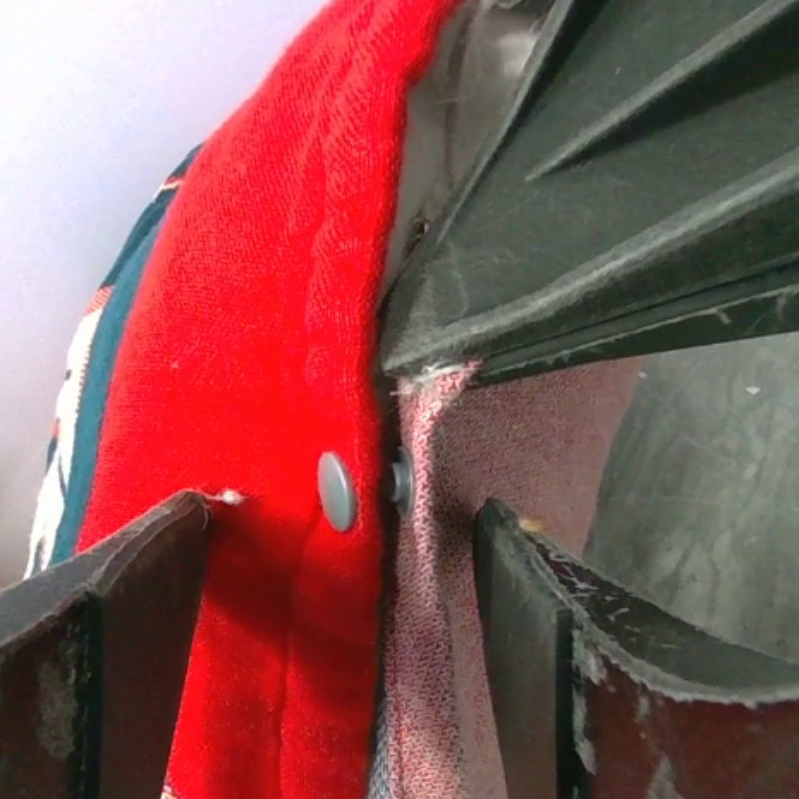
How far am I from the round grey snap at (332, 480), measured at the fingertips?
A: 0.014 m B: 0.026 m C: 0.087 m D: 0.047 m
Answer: B: 0.026 m
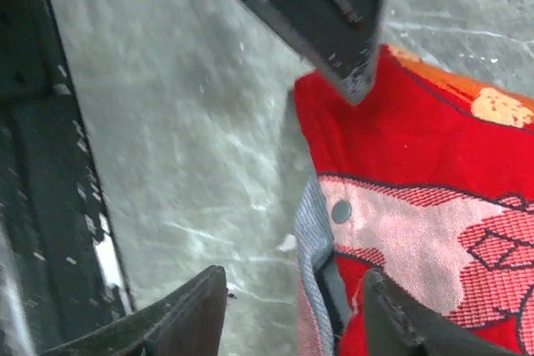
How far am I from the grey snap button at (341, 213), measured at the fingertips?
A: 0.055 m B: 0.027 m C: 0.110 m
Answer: C: 0.110 m
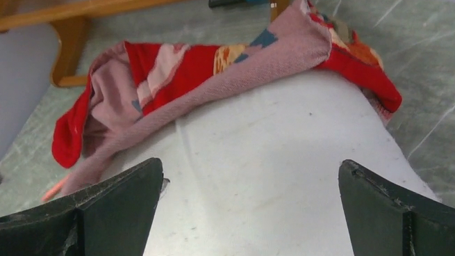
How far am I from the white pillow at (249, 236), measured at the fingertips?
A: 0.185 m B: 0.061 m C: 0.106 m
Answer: B: 0.061 m
